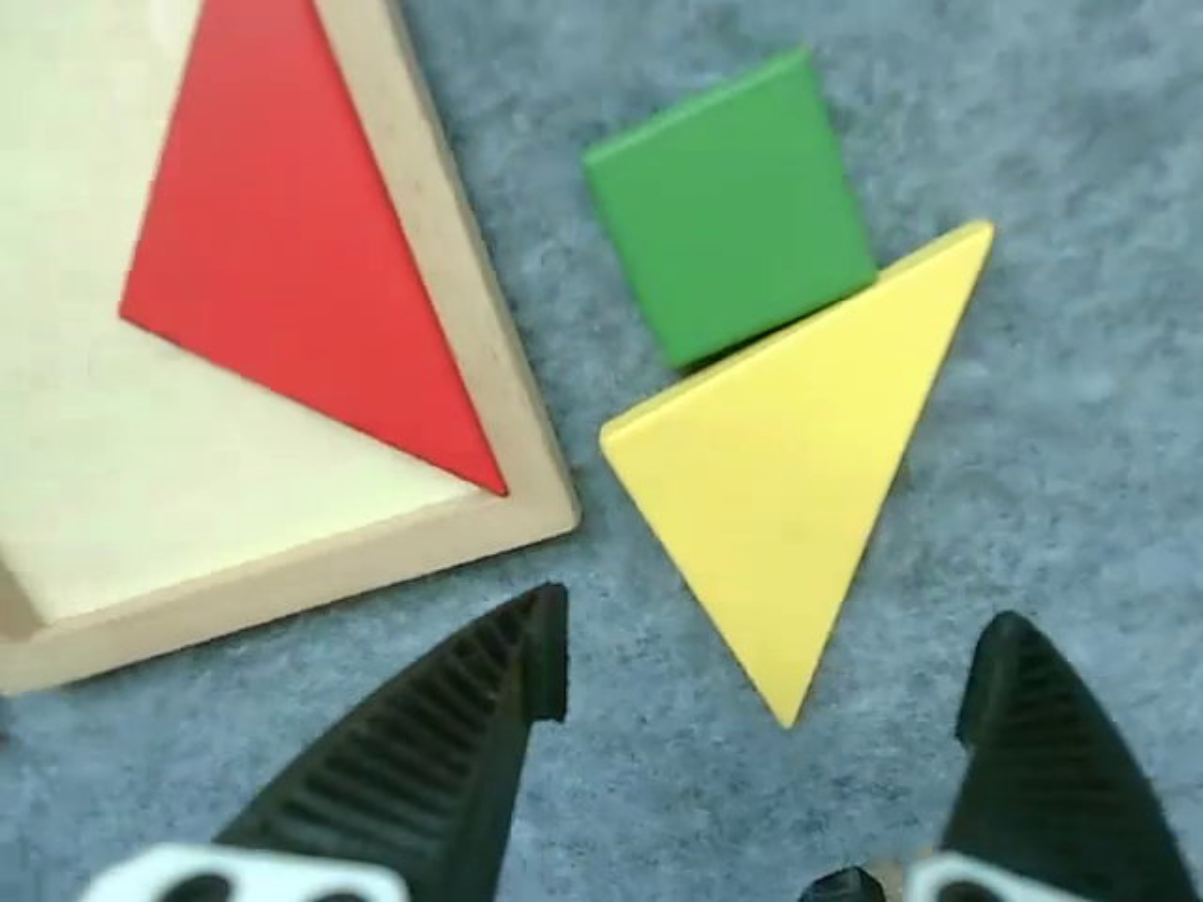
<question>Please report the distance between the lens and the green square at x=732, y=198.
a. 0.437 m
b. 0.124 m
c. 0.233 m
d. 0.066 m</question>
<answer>b.</answer>
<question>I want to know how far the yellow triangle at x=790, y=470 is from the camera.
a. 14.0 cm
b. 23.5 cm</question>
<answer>a.</answer>
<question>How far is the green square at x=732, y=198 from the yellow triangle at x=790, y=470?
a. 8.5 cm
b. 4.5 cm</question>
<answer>b.</answer>
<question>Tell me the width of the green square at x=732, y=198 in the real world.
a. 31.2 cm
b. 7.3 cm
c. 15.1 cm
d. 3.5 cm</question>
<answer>d.</answer>
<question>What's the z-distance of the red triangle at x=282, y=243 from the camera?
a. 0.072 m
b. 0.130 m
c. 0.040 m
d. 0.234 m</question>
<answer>b.</answer>
